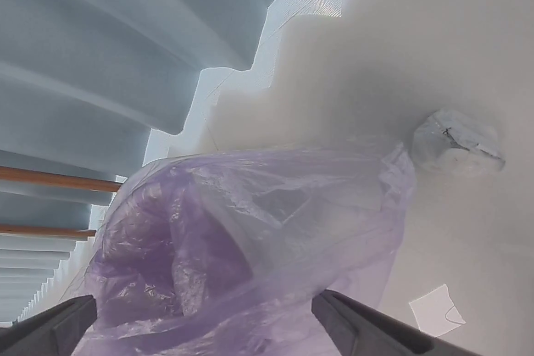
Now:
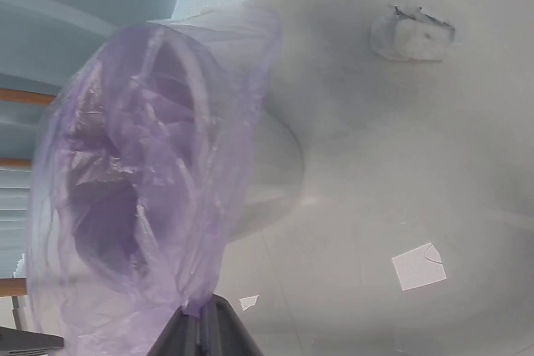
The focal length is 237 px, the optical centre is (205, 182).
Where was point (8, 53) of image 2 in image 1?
[22, 133]
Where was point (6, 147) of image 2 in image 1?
[21, 215]
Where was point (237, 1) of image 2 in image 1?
[264, 87]
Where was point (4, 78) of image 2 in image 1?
[20, 158]
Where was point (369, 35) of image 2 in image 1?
[408, 139]
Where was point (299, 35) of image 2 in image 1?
[333, 134]
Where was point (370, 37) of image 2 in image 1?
[410, 144]
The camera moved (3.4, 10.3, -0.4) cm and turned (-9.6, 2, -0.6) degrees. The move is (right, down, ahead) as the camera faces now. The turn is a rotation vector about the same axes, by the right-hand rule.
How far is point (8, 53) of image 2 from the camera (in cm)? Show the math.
In image 1: (22, 133)
Lens distortion: too large to triangulate
Depth by eye ≈ 37.0 cm
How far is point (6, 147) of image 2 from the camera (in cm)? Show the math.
In image 1: (21, 215)
Lens distortion: too large to triangulate
Depth by eye ≈ 60.3 cm
